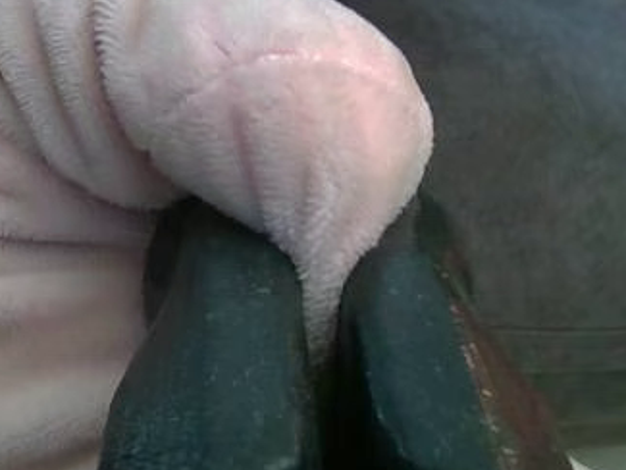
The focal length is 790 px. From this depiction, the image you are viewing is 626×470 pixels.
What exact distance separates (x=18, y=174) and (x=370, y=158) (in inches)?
1.93

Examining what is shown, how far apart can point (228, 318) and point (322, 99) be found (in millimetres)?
23

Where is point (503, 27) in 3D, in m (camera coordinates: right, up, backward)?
(0.165, 0.182, -0.682)

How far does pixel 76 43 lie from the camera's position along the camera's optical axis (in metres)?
0.086

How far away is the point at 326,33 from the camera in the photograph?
7.9cm

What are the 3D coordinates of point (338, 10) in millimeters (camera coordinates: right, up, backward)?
(3, 25, -86)

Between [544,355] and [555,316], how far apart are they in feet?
0.104

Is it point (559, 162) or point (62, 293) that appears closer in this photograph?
point (62, 293)

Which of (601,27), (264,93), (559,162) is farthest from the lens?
(601,27)

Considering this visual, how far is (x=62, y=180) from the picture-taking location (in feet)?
0.315

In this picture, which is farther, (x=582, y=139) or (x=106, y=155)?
(x=582, y=139)

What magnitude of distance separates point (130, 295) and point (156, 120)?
0.032 metres

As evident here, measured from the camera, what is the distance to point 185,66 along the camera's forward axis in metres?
0.076

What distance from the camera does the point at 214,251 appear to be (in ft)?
0.234

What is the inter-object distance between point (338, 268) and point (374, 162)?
1.0 cm

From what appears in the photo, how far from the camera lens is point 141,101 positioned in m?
0.079

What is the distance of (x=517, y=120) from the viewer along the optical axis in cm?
61.2

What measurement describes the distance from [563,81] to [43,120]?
61.9 cm

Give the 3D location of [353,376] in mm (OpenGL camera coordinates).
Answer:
(3, -11, -65)

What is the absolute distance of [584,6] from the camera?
749 millimetres

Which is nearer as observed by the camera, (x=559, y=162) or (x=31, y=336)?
(x=31, y=336)

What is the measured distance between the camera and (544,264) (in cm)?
57.1

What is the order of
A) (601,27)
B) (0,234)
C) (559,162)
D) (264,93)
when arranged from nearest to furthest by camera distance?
(264,93)
(0,234)
(559,162)
(601,27)
